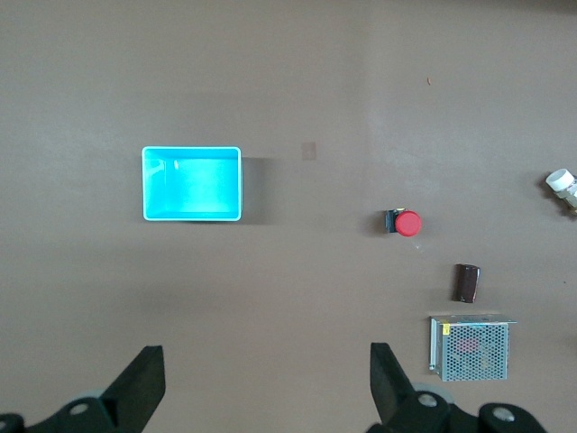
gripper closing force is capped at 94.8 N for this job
Along the approach vector, what's the offset from the TCP to the box at (190, 150) (cm)? Just the number.
=> 36.8
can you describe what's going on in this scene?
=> a few objects are spread out on a plain greyish-brown surface, seen from above. there's a bright blue tray on the left, and on the right a red-topped part, a small dark cylinder, a metal case with a perforated face and something with a white cap at the edge. two black gripper fingers poke in along the bottom.
Determine the left-right offset of the box at (190, 150) from the fingertips. (in cm)
=> left: 14.0
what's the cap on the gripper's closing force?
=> the closing force is capped at 94.8 N.
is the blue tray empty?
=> yes, it's empty
Quick sanity check: is the button at (406, 224) closer than 100 cm to the end effector tips? (Y/N)
=> Y.
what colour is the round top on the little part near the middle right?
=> red
